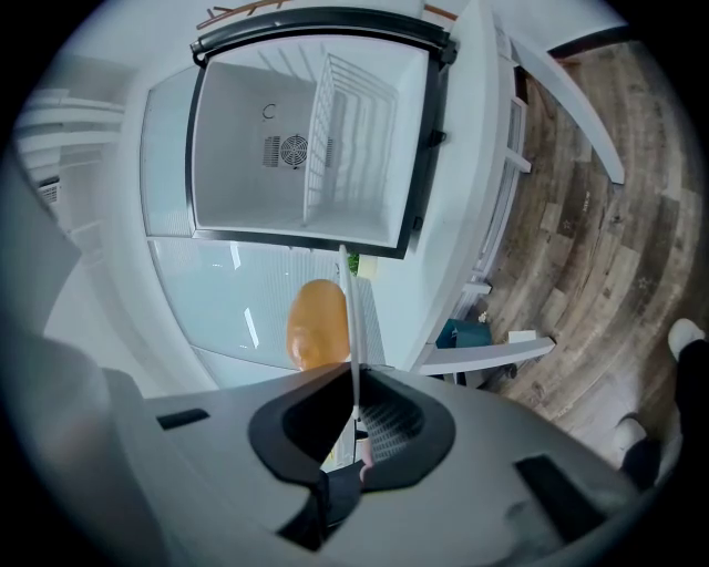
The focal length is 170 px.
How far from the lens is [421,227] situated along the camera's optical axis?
11.73 inches

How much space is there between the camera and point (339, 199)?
44.1 cm

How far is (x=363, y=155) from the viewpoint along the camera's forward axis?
384 mm

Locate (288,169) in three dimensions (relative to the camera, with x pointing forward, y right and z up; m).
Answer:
(0.397, -0.186, 0.308)

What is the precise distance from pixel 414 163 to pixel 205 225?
1.362ft

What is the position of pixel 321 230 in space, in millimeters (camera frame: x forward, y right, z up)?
(294, -61, 90)

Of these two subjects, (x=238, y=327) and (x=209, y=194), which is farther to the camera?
(x=238, y=327)

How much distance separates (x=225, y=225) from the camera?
0.273 meters

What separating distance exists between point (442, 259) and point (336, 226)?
0.208 metres

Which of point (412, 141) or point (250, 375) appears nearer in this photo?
point (412, 141)

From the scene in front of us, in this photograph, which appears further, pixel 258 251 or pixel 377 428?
pixel 258 251

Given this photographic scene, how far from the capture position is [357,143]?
0.369 metres

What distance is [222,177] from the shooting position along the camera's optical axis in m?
0.288

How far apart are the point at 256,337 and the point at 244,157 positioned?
1.167 meters

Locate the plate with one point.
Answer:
(349, 311)

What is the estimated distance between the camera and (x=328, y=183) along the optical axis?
0.420 meters

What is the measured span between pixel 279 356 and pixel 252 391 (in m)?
1.400

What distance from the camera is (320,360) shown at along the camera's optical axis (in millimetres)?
127
